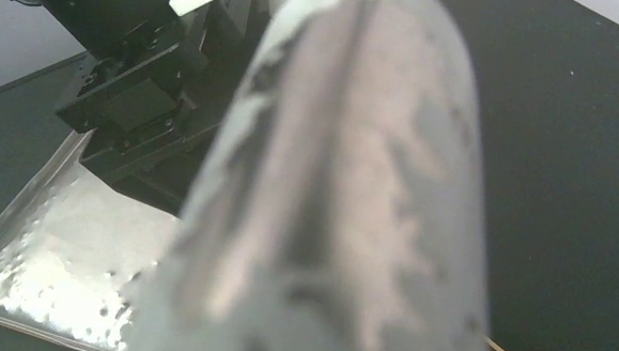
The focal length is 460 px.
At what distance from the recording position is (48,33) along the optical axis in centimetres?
47.8

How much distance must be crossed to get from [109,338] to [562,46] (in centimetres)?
48.1

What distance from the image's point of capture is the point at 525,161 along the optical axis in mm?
373

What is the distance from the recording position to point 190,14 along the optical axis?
170 millimetres

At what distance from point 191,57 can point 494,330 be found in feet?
0.825

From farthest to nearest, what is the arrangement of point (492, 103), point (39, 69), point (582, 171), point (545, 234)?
point (39, 69) > point (492, 103) > point (582, 171) > point (545, 234)

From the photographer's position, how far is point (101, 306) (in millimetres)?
312

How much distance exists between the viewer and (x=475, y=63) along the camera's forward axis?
447mm

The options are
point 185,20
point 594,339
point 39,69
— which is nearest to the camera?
point 185,20

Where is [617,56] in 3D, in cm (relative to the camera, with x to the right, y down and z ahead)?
(31.2, -12.1, 44.7)

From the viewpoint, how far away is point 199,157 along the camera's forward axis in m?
0.182

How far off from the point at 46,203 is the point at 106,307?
108 mm

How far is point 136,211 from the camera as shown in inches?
14.01

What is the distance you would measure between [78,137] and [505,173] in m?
0.358

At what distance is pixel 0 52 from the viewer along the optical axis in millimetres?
464

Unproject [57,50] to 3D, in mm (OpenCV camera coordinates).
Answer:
(-261, -130, 493)

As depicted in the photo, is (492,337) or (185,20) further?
(492,337)

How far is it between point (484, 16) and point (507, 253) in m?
0.289

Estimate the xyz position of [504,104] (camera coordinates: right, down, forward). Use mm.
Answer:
(178, -65, 412)

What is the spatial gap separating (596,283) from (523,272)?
50mm

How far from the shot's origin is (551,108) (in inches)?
16.04

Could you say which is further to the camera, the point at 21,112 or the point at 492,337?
the point at 21,112
